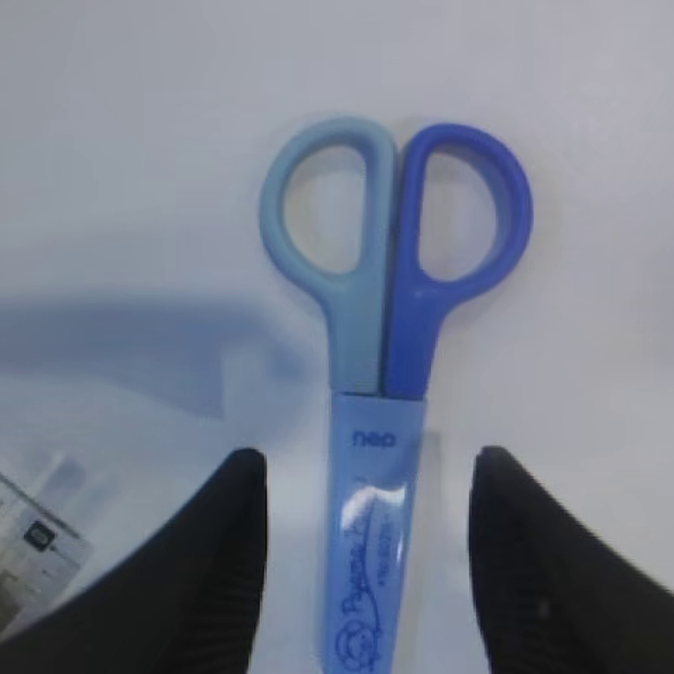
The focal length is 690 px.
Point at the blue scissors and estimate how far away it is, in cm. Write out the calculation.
Position in the image: (385, 308)
Edges: (395, 146), (395, 642)
Size in pixels = 642 - 146 = 496 px
True size ~ 10.5 cm
Distance = focal length * true size / size in pixels = 690 * 10.5 / 496 = 14.6 cm
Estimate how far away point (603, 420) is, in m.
0.148
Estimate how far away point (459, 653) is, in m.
0.155
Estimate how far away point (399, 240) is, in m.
0.138
